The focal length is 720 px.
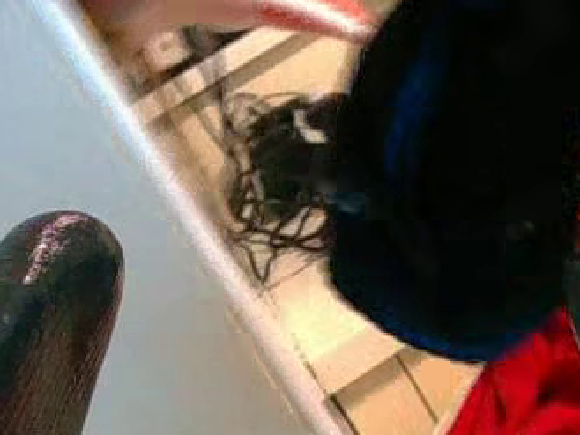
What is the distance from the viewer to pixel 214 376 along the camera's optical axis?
31.2cm

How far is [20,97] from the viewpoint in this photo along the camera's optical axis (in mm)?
276

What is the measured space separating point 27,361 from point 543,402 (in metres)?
0.287

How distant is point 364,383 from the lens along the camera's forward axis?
23.43 inches

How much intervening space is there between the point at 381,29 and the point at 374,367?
465 millimetres

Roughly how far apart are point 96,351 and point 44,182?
0.206 metres

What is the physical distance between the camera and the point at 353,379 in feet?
1.943

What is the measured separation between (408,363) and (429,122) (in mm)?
468

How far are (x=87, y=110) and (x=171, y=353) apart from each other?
10.8cm

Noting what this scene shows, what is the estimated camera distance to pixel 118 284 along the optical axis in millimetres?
101

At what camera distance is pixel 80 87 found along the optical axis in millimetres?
280

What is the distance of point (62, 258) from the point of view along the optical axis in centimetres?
8.4

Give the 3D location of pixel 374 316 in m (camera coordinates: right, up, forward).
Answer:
(0.022, -0.025, 0.183)

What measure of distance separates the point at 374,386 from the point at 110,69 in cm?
39.7

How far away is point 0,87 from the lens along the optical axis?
0.898 ft

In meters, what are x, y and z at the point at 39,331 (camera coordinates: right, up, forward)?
(-0.025, -0.012, 0.072)

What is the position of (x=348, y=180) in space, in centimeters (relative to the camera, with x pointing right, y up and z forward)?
(1.5, 0.9, 17.7)

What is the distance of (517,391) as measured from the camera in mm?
325
